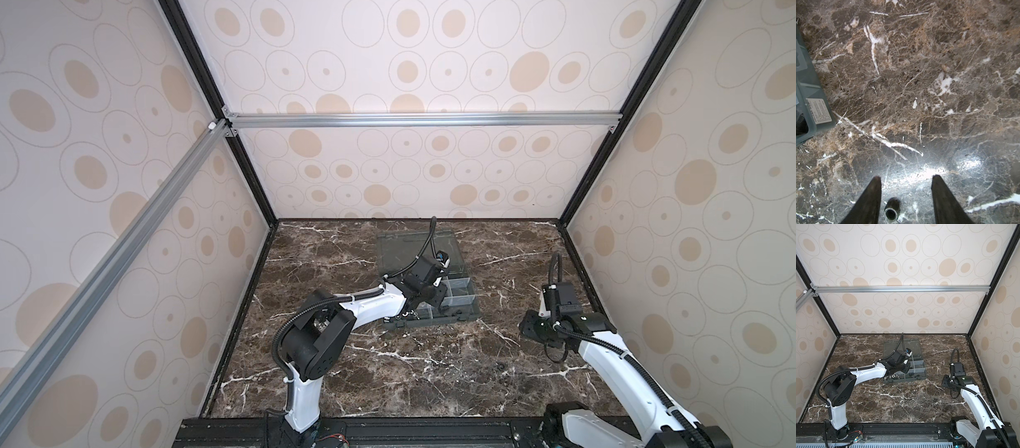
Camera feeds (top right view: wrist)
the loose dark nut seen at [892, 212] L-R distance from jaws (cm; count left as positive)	+2.2
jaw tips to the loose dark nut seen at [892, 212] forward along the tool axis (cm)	4.2
